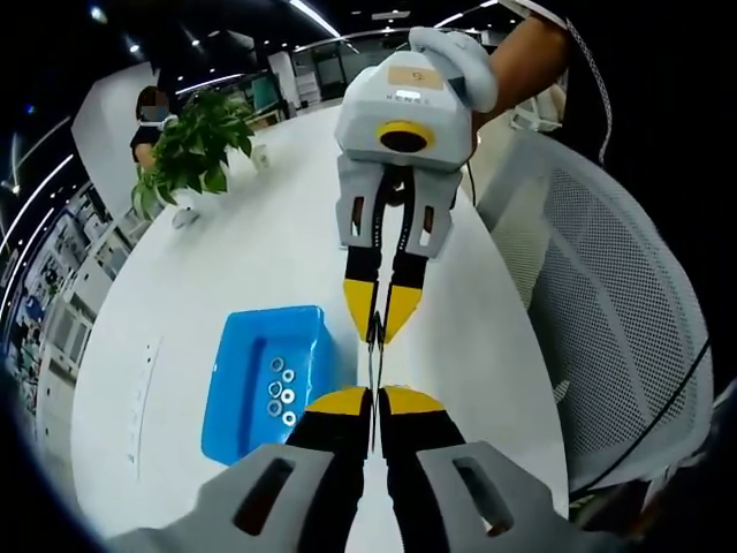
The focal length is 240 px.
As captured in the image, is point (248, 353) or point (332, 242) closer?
point (248, 353)

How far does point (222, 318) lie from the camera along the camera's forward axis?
311mm

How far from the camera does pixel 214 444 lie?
156 millimetres

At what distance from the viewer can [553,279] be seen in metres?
0.26

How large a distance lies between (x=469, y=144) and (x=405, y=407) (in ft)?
0.42

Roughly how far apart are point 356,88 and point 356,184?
7.3cm

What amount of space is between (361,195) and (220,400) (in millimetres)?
236

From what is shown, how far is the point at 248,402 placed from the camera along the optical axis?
0.722 feet

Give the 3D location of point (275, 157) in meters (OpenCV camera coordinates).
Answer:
(-0.352, -0.437, 0.756)

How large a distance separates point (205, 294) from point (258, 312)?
203mm

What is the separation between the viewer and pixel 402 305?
0.16m

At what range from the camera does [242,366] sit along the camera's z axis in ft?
0.78

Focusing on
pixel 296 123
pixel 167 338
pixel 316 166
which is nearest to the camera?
pixel 167 338

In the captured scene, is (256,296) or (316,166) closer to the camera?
(256,296)

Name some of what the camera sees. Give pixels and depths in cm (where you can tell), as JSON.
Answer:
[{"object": "container", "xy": [248, 357], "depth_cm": 25.3}, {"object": "tweezers", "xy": [374, 360]}, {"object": "mesh chair", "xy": [599, 322]}]

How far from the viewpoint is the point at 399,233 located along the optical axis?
358 mm

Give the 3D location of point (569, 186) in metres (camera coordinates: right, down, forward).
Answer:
(0.244, -0.113, 0.211)

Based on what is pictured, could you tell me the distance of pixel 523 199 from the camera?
29.5 centimetres
